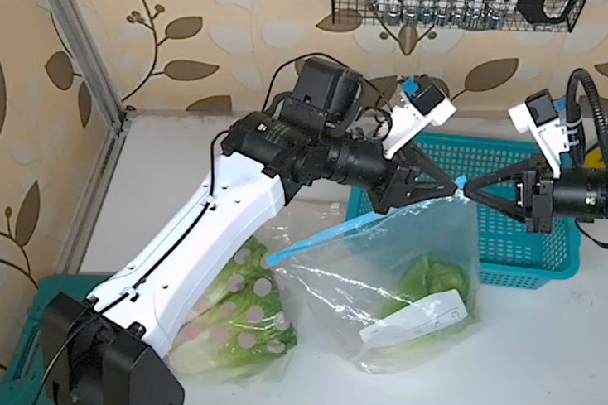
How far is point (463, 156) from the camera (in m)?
1.072
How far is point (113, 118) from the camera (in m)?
1.257
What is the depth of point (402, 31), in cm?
111.3
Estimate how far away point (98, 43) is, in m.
1.150
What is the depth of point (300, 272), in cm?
75.8
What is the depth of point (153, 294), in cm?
46.7
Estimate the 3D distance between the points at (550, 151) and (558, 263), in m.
0.334
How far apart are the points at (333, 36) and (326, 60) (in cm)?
53.4
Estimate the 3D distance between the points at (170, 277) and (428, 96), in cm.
31.6
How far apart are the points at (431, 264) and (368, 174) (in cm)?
24.2
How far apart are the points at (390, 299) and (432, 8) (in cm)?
42.6
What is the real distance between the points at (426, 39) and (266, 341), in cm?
61.2
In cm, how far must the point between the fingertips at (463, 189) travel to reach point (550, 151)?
11.1
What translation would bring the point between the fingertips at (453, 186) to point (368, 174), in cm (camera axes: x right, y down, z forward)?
-10.1, -1.4, -6.2
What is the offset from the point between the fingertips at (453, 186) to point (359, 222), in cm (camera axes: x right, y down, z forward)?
-11.1, 4.4, 3.3
